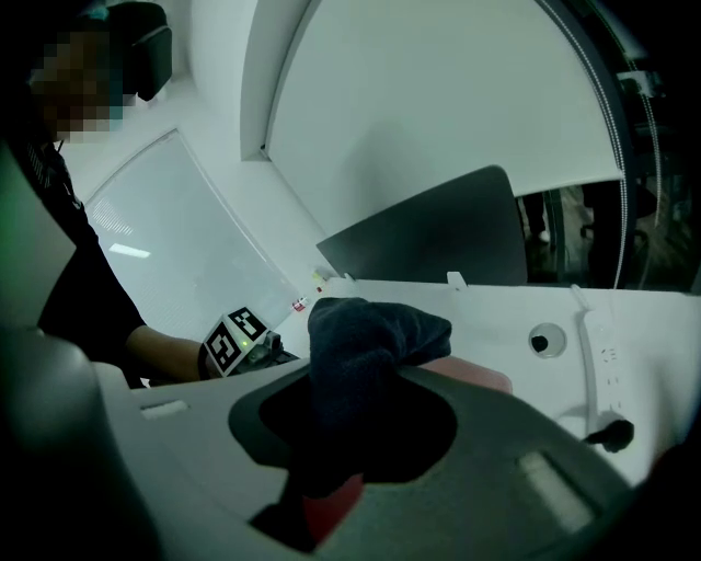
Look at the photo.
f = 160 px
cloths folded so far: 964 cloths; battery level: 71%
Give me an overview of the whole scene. The camera looks past a grey gripper part at a white table in a room with pale walls. A dark, soft cloth is bunched up in the middle, and a person in dark clothes stands on the left with marker patterns at the wrist. A dark panel stands at the back of the table, and a white power strip lies on the right.
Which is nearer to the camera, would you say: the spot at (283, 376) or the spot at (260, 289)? The nearer one is the spot at (283, 376).
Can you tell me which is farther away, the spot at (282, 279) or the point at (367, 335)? The spot at (282, 279) is further away.
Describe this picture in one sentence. A wide-angle view shows a dark cloth at a gripper over a white table, with a person in black on the left.
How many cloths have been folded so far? So far, 964 cloths have been folded.
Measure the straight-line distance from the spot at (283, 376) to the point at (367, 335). They're about 5.0 centimetres apart.
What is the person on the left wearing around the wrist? A device with black and white square markers
